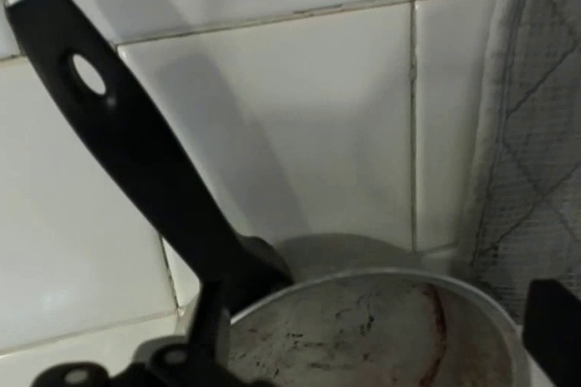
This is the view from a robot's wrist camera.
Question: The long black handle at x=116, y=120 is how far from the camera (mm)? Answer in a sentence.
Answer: The camera is separated from the long black handle at x=116, y=120 by 150 mm.

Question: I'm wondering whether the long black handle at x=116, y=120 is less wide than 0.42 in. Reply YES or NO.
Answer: NO

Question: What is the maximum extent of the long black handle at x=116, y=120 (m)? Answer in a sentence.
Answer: In the real world, the longest dimension of the long black handle at x=116, y=120 is about 0.111 m.

